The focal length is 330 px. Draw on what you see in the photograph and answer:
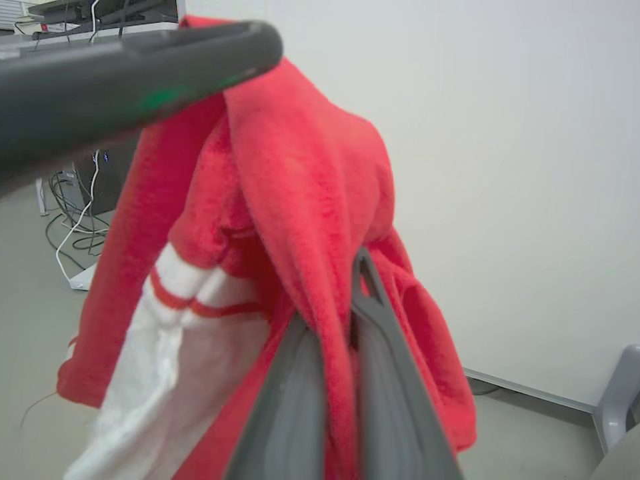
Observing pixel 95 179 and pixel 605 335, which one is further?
pixel 95 179

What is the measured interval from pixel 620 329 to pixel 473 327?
0.24m

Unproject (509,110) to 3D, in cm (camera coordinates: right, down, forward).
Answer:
(29.2, -20.2, 47.9)

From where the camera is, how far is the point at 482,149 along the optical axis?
1.697 feet

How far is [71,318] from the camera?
99.0cm

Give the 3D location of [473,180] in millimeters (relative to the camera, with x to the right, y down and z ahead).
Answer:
(262, -103, 541)

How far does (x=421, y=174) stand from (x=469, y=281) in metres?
0.23

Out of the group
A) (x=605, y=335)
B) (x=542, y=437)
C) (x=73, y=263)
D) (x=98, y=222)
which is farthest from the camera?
(x=98, y=222)

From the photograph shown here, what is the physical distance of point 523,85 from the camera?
1.502 ft

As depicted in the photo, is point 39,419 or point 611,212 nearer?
point 611,212

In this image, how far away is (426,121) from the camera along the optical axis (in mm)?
544

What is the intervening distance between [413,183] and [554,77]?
263mm

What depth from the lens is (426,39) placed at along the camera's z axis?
499 millimetres

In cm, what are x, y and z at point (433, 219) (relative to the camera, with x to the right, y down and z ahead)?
(21.1, -3.9, 59.9)

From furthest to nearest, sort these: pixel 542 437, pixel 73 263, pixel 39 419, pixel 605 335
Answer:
pixel 73 263 → pixel 39 419 → pixel 542 437 → pixel 605 335

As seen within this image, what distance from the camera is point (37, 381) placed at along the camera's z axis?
0.77 meters

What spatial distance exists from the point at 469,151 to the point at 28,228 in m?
1.98

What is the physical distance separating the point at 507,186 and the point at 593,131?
0.455ft

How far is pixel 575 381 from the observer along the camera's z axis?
57.7cm

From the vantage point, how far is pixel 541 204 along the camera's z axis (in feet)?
1.65

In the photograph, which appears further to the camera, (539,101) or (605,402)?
(605,402)

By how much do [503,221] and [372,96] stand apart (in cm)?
31.7

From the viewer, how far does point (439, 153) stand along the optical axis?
0.55 meters
